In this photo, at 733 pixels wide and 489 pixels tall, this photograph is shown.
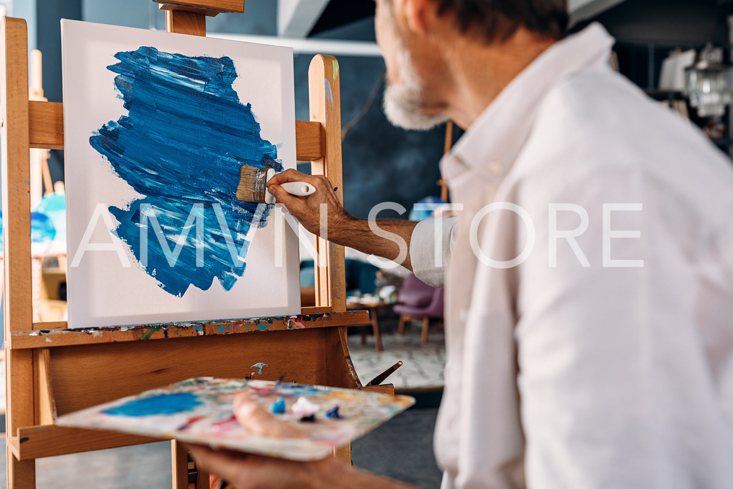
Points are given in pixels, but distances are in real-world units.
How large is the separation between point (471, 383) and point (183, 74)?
3.19ft

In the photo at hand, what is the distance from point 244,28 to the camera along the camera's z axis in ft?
19.1

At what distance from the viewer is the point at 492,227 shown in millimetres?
588

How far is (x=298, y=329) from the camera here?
4.12 feet

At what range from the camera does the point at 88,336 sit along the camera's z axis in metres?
1.04

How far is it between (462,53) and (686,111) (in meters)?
5.49

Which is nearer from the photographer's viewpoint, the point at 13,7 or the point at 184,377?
the point at 184,377

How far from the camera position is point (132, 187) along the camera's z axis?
1158 millimetres

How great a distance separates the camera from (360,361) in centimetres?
461

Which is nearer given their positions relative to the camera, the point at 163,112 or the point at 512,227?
the point at 512,227

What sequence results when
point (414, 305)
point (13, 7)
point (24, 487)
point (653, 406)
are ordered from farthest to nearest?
point (414, 305)
point (13, 7)
point (24, 487)
point (653, 406)

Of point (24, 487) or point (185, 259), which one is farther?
point (185, 259)

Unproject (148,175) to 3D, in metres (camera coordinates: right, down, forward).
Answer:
(-0.46, -0.14, 1.18)

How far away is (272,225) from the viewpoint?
1.28 metres

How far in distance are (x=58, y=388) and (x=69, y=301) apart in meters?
0.16

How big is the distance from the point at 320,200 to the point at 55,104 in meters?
0.55

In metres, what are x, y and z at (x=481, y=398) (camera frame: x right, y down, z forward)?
(0.12, 0.16, 0.58)

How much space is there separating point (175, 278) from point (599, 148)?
919 mm

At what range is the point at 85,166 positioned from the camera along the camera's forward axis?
111 cm

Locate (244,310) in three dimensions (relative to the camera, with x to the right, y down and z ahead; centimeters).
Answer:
(-27, 15, 124)

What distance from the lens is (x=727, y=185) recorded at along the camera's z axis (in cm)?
52

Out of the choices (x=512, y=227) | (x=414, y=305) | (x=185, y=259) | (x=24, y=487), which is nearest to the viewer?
(x=512, y=227)

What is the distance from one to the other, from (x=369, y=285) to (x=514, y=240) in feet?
17.1
